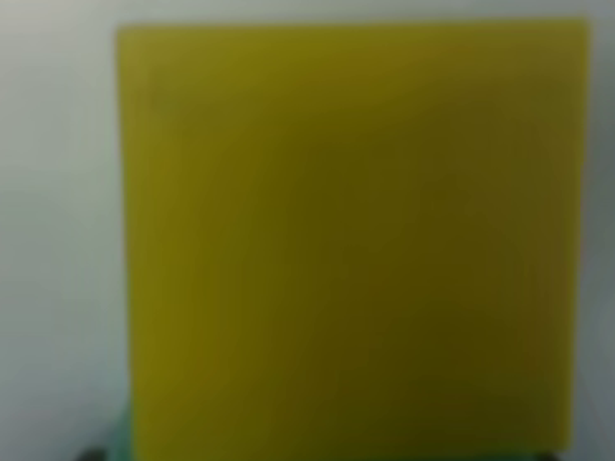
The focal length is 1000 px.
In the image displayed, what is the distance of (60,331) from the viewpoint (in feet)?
0.403

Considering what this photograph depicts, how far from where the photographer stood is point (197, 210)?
9.0 centimetres

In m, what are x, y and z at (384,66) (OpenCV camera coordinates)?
(0.007, -0.014, 0.089)

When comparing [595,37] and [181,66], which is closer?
[181,66]

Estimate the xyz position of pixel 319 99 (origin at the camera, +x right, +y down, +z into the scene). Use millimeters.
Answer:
(1, -12, 89)

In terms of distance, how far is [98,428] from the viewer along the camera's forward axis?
0.126 metres

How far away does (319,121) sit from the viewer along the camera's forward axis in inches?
3.53

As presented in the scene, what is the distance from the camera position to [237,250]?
0.092 meters

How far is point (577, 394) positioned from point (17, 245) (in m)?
0.074

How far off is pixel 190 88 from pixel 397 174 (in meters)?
0.020

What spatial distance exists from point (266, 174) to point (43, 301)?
4.5 centimetres

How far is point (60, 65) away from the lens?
0.117 meters

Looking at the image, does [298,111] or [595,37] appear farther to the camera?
[595,37]

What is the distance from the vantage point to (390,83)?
3.53 inches

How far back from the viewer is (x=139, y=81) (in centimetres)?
8.6

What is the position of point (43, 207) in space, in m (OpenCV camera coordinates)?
(-0.032, -0.003, 0.120)

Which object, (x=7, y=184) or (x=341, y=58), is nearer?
(x=341, y=58)

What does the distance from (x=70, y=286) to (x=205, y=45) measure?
0.154 feet

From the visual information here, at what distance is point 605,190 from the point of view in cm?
12.9
